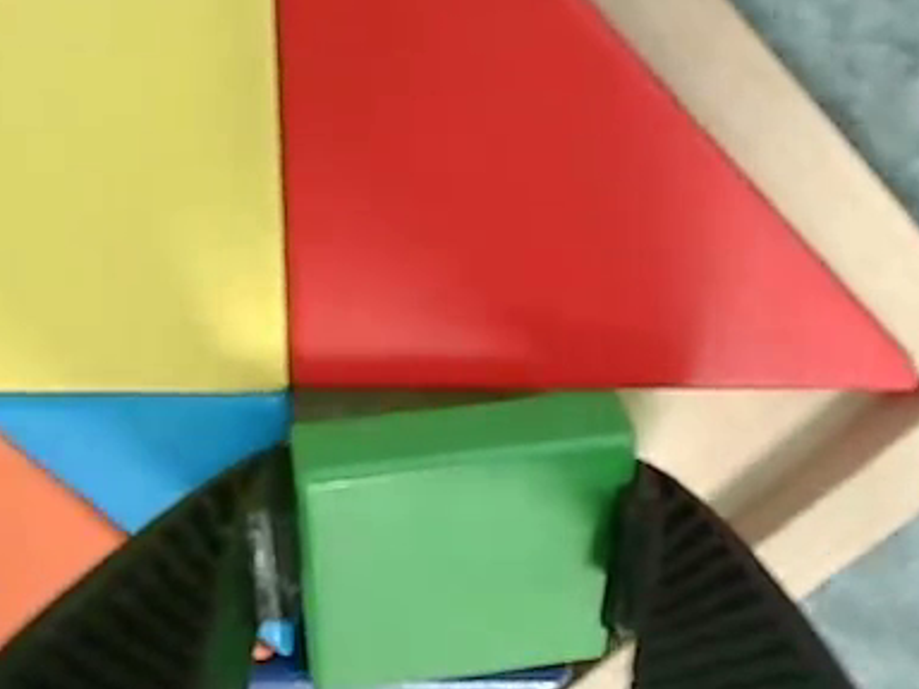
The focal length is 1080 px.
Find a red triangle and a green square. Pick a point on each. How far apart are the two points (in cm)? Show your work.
Red triangle: at (510, 214), depth ≈ 10.9 cm
Green square: at (458, 520), depth ≈ 11.0 cm
Difference across the image ≈ 3.2 cm
Depth difference = 11.0 - 10.9 = 0.1 cm
Straight-line distance = √(difference across the image² + depth difference²) = √(3.2² + 0.1²) = 3.2 cm
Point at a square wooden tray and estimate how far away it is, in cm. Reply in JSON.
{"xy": [814, 477], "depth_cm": 12.5}
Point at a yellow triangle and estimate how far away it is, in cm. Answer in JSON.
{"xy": [49, 214], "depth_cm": 10.9}
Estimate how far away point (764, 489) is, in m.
0.129
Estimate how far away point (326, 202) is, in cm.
10.9
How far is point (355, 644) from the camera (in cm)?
11.6
